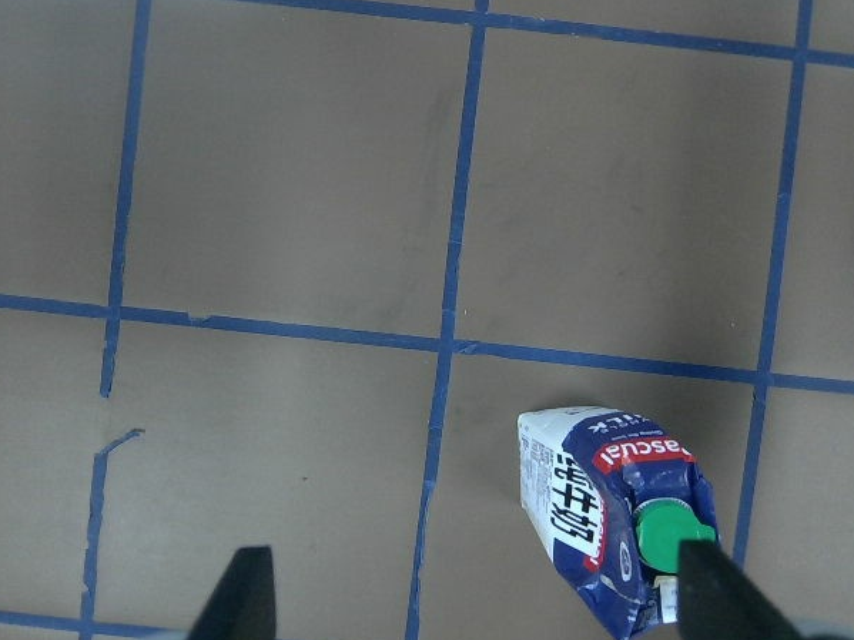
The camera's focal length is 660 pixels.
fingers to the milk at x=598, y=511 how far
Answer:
0.213 metres
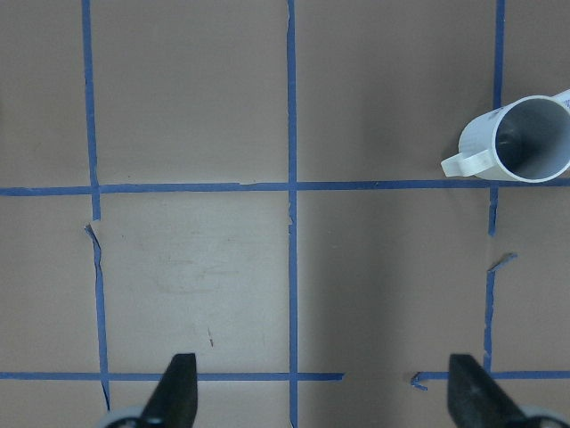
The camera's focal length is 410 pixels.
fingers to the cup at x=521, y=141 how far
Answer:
0.441 metres
